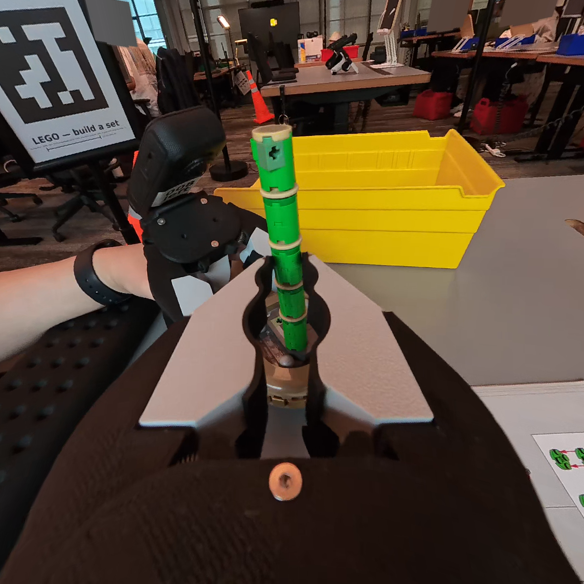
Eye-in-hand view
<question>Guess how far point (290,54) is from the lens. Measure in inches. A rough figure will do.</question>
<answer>Around 162 inches.</answer>
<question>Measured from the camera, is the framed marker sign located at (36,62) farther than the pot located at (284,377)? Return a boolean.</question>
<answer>True</answer>
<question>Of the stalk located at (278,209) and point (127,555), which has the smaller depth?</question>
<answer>Point (127,555).</answer>
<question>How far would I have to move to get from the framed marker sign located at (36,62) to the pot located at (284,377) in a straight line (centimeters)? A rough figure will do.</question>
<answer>Around 71 centimeters.</answer>
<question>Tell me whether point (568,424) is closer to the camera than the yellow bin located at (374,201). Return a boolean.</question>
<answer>True</answer>
